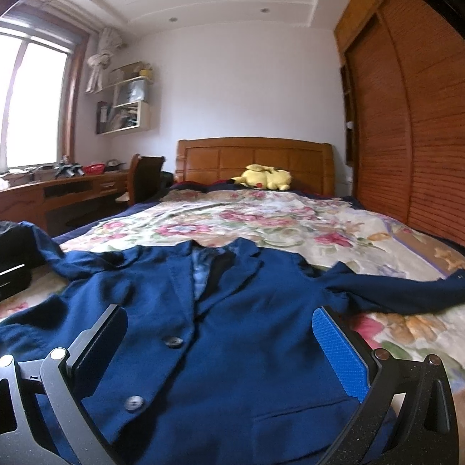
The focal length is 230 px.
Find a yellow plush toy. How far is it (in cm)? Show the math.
Position in the image: (258, 176)
Opposite edges: (241, 174), (290, 181)
Size in pixels = √((290 − 241)² + (181 − 174)²) = 49 px
Actual size ≈ 34.6 cm
Depth = focal length × actual size / size in pixels = 230 × 34.6 / 49 = 162.4 cm
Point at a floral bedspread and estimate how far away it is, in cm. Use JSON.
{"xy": [379, 254], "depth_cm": 42.5}
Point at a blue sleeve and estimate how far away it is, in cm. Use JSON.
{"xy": [355, 293], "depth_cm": 24.4}
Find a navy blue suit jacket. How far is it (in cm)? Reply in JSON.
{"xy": [250, 388], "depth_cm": 13.8}
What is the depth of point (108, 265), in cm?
33.0
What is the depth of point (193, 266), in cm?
35.3
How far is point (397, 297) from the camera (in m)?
0.218
